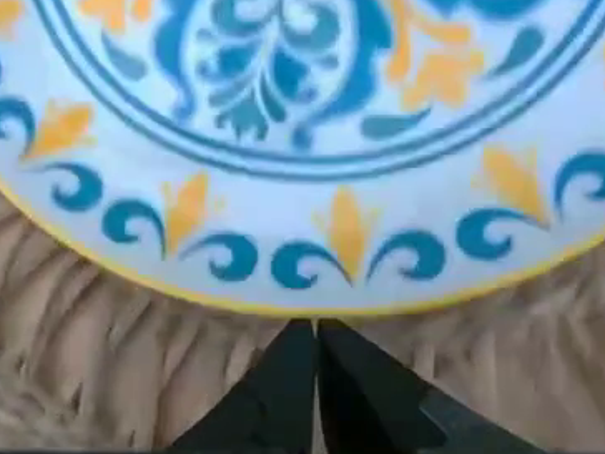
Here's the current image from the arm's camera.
From the camera, how far is the surface at (399,379)?
Around 77 millimeters

From the camera, how far is the surface at (255,411)?
Around 65 millimeters

From the camera, how far is the surface at (459,426)?
Around 64 millimeters

